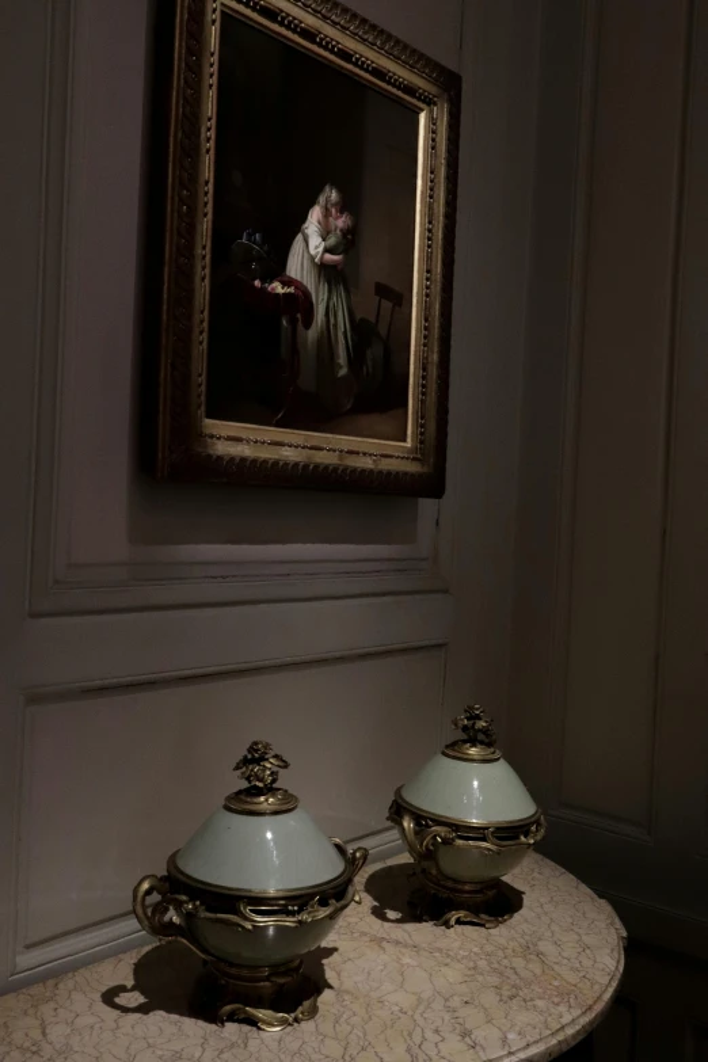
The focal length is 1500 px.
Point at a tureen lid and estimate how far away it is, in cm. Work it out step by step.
Location: (261, 836)
Endpoints: (193, 834), (331, 841)
Apparent span = sqrt((331 - 193)^2 + (841 - 834)^2) = 138 px
Actual span: about 15.8 cm
Distance from the camera = focal length * actual span / apparent span = 1500 * 15.8 / 138 = 171.7 cm
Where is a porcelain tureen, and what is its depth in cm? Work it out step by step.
Location: (255, 895)
Endpoints: (244, 1017), (263, 741)
Apparent span = sqrt((263 - 244)^2 + (1017 - 741)^2) = 277 px
Actual span: about 31.3 cm
Distance from the camera = focal length * actual span / apparent span = 1500 * 31.3 / 277 = 169.5 cm
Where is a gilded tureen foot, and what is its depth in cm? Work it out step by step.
Location: (269, 1016)
Endpoints: (219, 1016), (316, 1013)
Apparent span = sqrt((316 - 219)^2 + (1016 - 1013)^2) = 97 px
Actual span: about 11.0 cm
Distance from the camera = focal length * actual span / apparent span = 1500 * 11.0 / 97 = 170.1 cm
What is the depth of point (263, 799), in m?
1.734
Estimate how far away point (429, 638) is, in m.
2.402
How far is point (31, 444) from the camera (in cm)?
178.0
